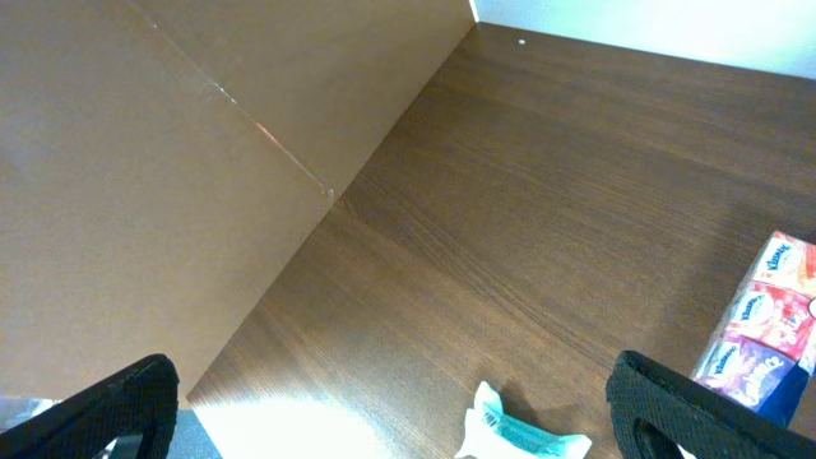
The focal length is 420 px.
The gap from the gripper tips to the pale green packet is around 365 mm.
